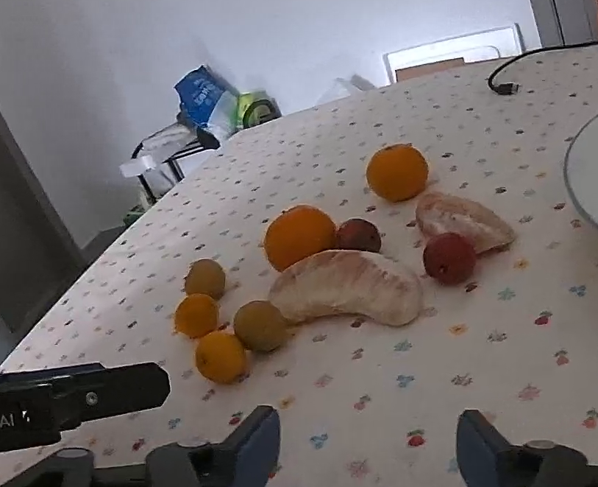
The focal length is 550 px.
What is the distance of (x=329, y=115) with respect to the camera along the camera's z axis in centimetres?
60.5

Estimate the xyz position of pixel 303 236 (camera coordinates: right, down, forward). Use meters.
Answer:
(0.002, -0.004, 0.310)

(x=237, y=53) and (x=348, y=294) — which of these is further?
(x=237, y=53)

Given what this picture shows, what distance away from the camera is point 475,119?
1.373 feet

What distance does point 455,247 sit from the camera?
25.2cm

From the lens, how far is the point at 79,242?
111.09 inches

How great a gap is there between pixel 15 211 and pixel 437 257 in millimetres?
2758

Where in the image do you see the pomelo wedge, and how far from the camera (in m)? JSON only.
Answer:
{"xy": [348, 288], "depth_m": 0.266}

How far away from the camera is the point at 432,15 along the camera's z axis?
1.65 metres

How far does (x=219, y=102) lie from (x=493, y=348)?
1.90 m

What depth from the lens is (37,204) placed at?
264.0cm

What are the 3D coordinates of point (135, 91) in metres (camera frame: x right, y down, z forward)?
(-0.729, -0.671, 2.296)

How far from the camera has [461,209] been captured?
0.916 ft

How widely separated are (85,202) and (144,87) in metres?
0.83

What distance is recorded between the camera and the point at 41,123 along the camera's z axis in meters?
2.59

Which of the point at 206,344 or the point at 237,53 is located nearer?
the point at 206,344

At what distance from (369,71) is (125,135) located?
1219 mm

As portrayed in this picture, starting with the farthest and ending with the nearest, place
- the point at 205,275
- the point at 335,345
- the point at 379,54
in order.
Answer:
the point at 379,54 → the point at 205,275 → the point at 335,345
